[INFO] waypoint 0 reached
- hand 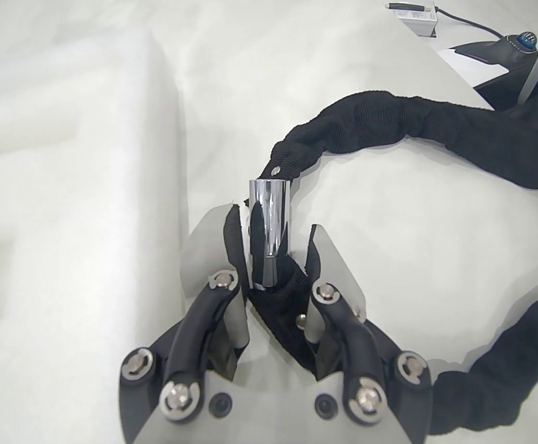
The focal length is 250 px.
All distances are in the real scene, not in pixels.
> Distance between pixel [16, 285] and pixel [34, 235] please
2.5cm.
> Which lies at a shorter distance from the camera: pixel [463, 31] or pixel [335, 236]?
Pixel [335, 236].
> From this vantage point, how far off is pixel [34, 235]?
11.7cm.
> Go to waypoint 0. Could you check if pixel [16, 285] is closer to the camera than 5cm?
No.
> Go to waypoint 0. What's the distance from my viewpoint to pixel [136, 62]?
14.7cm.
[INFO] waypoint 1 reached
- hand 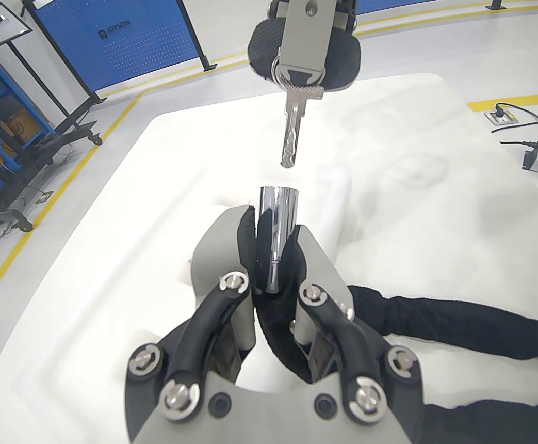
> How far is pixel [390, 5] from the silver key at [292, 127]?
319.9cm.
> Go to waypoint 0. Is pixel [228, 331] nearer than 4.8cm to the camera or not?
No.
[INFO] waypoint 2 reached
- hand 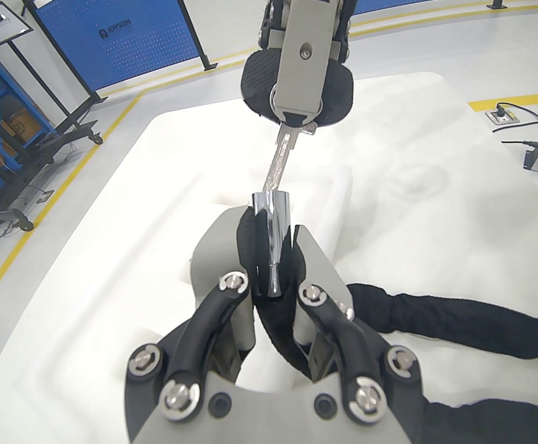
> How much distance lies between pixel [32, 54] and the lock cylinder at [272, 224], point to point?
377.9cm.
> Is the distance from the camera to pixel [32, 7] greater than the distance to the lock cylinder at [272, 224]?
Yes.
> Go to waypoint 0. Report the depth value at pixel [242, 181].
15.8cm.
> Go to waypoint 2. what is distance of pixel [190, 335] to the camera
7.3cm.
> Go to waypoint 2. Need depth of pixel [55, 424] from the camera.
15.3cm.
